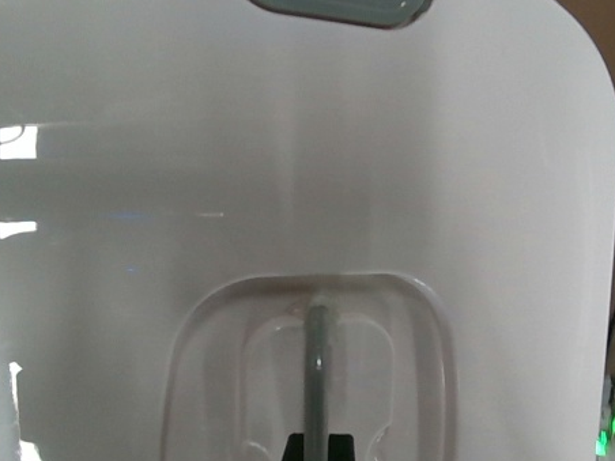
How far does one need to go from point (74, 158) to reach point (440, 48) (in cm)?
12.9

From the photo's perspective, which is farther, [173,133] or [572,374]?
[572,374]

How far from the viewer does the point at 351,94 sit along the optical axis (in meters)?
0.187

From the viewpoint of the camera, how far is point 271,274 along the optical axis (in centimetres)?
18.3

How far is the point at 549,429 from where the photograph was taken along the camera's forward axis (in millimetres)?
202

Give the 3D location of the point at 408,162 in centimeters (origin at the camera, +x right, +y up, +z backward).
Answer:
(3.7, 2.5, -19.2)

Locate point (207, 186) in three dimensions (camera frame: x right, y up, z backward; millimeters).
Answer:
(-32, 14, -178)

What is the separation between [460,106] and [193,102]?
0.095 metres

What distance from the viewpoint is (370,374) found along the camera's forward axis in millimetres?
190

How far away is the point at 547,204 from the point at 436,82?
0.212ft

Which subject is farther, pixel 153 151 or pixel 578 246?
pixel 578 246

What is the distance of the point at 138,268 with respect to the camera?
0.175 metres

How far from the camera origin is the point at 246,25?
17.9cm

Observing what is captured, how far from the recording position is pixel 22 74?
0.163m

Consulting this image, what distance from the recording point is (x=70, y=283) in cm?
17.0

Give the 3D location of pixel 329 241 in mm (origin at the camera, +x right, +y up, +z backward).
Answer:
(8, -4, -187)

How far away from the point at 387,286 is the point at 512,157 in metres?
0.069

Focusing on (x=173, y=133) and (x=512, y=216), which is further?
(x=512, y=216)

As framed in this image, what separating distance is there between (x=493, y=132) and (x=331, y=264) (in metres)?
0.079

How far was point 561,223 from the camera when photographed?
200mm

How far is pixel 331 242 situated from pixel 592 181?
106mm
